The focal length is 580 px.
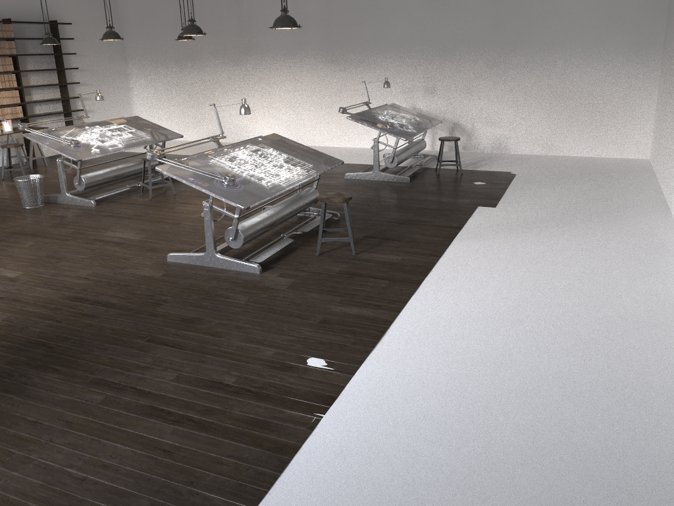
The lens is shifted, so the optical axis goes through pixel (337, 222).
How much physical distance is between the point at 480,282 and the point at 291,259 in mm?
1681

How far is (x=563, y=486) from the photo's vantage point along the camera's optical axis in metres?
2.49

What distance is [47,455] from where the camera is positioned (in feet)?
9.13

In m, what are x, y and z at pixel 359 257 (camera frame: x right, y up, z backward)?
(0.20, -0.32, -5.30)

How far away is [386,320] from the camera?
4.05 m

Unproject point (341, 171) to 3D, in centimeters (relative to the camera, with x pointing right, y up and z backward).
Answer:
(7, 79, -901)

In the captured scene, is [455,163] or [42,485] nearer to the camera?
[42,485]

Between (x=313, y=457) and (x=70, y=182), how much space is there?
7.42 m

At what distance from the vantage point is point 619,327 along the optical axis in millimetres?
3853

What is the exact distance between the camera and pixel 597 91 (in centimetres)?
927

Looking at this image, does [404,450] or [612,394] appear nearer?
[404,450]

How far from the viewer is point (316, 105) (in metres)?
11.3

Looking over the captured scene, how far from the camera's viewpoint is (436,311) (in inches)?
164

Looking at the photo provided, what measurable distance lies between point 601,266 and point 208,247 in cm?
336

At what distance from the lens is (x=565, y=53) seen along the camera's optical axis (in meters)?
9.30

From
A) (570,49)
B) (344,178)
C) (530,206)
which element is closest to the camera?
(530,206)

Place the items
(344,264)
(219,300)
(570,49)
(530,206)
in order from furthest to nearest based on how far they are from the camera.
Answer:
1. (570,49)
2. (530,206)
3. (344,264)
4. (219,300)

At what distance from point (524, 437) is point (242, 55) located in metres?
10.2

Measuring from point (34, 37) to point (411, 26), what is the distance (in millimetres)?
6688

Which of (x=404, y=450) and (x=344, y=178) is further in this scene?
(x=344, y=178)

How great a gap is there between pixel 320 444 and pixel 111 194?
230 inches

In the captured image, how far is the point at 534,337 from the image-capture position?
377 cm

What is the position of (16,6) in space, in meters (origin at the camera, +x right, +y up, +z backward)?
(-5.67, 3.82, -10.32)
